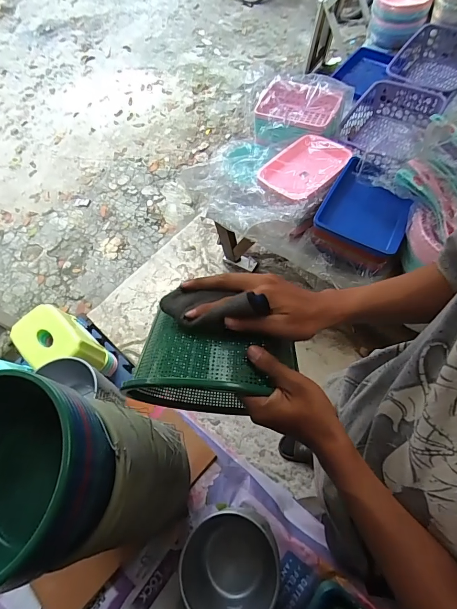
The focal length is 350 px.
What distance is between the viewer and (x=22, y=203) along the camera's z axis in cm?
214.2

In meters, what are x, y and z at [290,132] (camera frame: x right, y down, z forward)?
(0.223, -0.617, 1.243)

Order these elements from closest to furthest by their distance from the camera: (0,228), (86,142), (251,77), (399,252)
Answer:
(399,252), (251,77), (0,228), (86,142)

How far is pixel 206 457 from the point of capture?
0.986 m

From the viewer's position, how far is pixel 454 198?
88.2cm

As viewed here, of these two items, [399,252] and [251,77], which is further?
[251,77]

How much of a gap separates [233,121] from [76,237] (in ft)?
4.075

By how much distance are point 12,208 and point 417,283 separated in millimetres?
2375

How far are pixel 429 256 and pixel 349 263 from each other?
25.0 centimetres

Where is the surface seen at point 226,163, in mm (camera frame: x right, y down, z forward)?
(-8, -508, 1252)

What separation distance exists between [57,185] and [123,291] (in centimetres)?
97.2

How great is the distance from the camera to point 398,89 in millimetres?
1438

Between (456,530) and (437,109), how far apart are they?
1536mm

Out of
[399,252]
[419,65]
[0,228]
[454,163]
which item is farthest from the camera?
[0,228]

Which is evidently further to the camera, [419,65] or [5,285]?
[5,285]

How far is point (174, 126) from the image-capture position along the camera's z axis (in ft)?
7.698

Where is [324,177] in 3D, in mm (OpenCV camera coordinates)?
(324, -430, 1174)

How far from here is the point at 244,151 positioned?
1332mm

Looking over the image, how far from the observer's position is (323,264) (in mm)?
1182

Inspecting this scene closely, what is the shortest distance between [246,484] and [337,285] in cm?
69.1

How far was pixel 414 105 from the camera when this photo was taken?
142.2cm

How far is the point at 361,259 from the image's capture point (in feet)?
3.576

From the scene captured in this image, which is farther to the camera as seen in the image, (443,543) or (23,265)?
(23,265)
